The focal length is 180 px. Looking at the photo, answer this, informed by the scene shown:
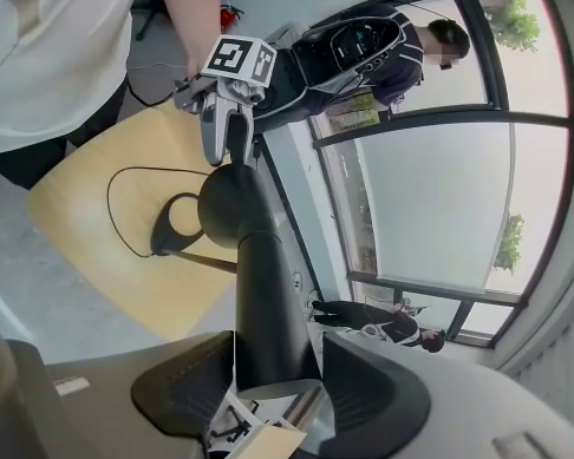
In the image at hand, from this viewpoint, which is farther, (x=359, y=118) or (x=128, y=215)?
(x=359, y=118)

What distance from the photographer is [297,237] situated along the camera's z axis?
6.722 ft

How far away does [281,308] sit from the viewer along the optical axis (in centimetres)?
9.7

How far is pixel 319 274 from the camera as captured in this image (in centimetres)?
217.6

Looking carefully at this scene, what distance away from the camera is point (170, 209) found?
0.45 meters

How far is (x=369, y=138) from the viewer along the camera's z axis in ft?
4.49

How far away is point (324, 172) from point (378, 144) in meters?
0.57

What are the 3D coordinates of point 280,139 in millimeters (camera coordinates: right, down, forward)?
(-52, -791, 1495)

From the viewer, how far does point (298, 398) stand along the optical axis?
2.26 metres

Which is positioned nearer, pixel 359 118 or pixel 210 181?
pixel 210 181

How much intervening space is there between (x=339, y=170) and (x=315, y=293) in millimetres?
1611

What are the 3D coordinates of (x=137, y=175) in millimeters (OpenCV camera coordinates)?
(-395, -154, 382)

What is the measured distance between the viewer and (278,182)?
177.4 centimetres

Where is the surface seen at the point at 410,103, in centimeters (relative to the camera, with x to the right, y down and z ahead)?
(90.0, -93.5, 102.4)

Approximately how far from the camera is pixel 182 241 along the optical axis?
18.42 inches

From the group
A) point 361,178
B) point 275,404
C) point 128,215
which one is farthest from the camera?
point 275,404

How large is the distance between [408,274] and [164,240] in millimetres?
2260

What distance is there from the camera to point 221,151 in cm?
23.6

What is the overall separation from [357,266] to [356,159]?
1355 mm

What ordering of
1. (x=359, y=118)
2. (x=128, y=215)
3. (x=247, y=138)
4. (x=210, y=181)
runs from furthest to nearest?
(x=359, y=118) > (x=128, y=215) > (x=247, y=138) > (x=210, y=181)

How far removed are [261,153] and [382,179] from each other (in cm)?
114.7

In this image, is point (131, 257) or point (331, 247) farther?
point (331, 247)

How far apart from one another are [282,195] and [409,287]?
5.797 feet
